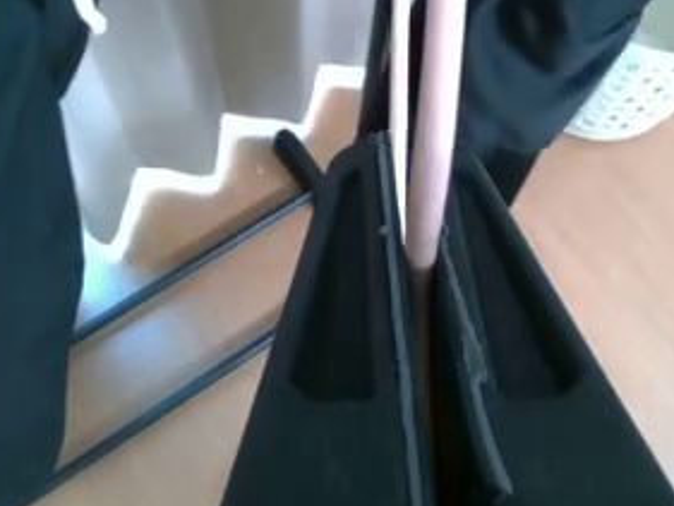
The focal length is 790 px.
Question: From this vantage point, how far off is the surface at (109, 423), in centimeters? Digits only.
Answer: 117

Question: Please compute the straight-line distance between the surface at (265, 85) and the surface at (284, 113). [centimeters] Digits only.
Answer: 9

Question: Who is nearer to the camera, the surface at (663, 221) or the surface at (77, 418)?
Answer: surface at (77, 418)

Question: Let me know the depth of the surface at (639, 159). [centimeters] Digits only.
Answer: 140

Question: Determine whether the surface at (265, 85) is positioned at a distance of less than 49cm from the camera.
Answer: nope

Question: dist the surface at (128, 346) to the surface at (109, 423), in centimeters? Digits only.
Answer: 11

